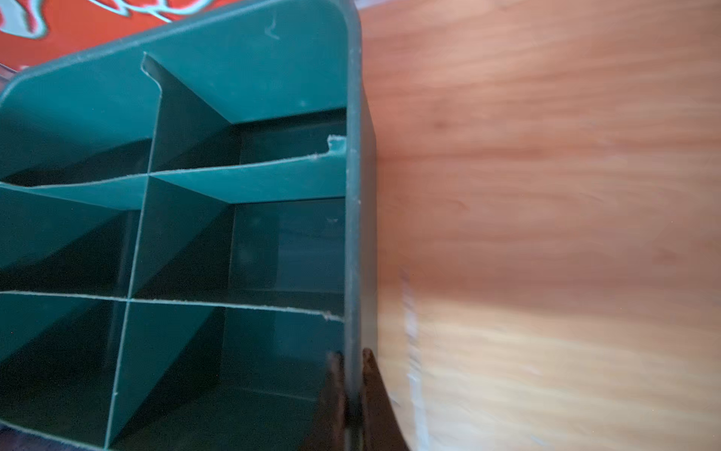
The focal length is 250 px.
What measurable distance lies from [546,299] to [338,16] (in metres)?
0.16

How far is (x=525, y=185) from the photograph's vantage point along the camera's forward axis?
0.14 meters

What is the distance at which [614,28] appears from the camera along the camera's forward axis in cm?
14.1

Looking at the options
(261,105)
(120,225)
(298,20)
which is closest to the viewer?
(298,20)

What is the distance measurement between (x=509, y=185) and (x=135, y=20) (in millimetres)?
380

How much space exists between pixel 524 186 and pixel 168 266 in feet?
0.66

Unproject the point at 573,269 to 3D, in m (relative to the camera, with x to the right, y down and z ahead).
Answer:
(0.107, 0.020, 0.132)

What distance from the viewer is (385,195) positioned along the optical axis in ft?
0.55

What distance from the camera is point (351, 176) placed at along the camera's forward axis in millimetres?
81

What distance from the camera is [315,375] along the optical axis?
0.518 feet

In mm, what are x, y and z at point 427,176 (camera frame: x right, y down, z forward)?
(41, -29, 160)

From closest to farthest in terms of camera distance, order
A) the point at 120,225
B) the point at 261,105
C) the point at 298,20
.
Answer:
the point at 298,20, the point at 261,105, the point at 120,225

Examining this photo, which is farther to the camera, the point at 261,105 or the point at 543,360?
the point at 261,105

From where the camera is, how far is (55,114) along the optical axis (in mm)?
161

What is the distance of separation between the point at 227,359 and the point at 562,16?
0.29 meters

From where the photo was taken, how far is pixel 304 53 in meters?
0.12

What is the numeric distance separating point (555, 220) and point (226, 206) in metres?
0.20

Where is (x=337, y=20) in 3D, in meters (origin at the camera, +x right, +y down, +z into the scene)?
(-0.010, -0.082, 0.106)

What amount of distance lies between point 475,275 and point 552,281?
0.04 m

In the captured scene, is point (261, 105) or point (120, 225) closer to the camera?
point (261, 105)

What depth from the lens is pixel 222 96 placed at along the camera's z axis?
15.3 cm

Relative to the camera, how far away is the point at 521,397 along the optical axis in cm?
13.2

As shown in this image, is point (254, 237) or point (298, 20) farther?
point (254, 237)
